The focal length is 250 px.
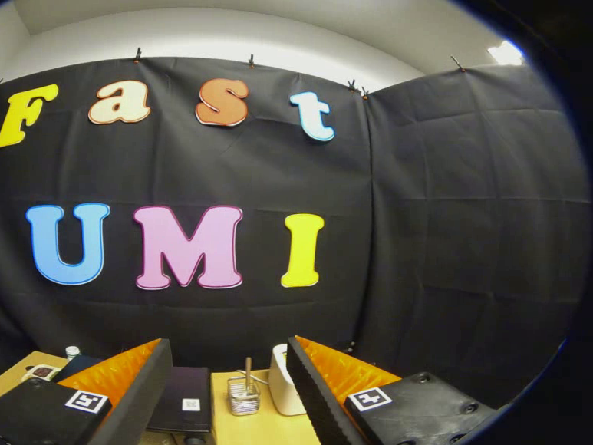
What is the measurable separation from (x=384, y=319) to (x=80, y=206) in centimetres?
125.2

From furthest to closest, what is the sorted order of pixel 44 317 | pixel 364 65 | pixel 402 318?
pixel 364 65 > pixel 402 318 > pixel 44 317

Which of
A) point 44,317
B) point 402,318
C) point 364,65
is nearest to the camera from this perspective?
point 44,317

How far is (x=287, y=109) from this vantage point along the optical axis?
952 mm

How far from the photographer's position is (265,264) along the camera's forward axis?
0.848 metres

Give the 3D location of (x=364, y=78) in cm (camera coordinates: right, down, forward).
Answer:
(48.2, -99.6, 126.8)

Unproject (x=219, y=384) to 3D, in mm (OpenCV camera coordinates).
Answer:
(-194, 557, 577)

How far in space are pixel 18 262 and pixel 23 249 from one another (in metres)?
0.065

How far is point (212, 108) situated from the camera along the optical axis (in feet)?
2.657

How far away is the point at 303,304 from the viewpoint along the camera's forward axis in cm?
90.4

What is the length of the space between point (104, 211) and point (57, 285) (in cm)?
35.0

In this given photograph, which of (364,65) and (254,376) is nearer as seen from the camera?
(254,376)

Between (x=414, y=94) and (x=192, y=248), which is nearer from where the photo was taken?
(x=192, y=248)

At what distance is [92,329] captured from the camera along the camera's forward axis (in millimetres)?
560

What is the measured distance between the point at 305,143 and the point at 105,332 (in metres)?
1.106

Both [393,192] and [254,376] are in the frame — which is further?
[393,192]

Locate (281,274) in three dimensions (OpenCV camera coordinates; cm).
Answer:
(-4.7, 20.9, 87.3)

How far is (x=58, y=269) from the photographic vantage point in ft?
1.735

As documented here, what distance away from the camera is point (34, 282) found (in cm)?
47.2

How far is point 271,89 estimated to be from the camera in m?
0.931

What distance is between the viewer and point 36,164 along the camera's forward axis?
1.638 feet

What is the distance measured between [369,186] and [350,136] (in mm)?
272

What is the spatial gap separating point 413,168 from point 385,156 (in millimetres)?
169
